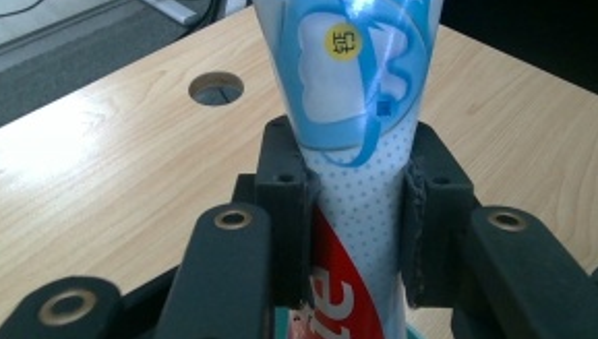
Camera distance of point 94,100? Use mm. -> around 392 mm
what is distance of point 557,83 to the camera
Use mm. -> around 432 mm
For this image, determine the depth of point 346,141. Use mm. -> around 82 mm
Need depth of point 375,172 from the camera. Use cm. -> around 8 cm
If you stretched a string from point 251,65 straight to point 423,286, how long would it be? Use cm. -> around 38 cm
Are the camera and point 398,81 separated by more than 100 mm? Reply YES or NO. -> NO
